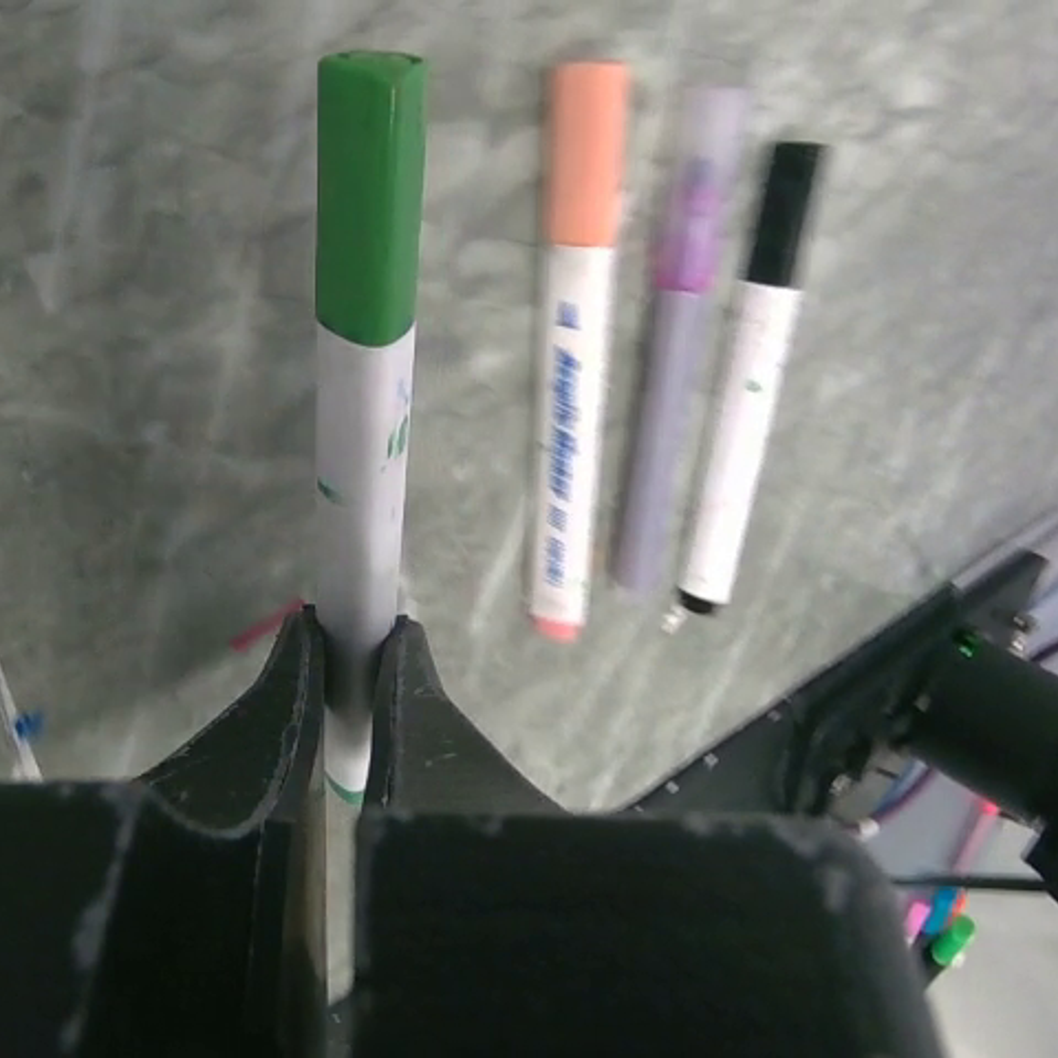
To fit around the green cap @ (369, 89), the fingers should spread 0.4 in.
The longest side of the pen @ (589, 93) is approximately 4.8 in.
The longest measurement of the green cap @ (369, 89) is around 1.2 in.
The z-distance from the camera to the green cap @ (369, 89) is 3.4 in.
To fit around the pen @ (589, 93), the fingers should spread 0.5 in.
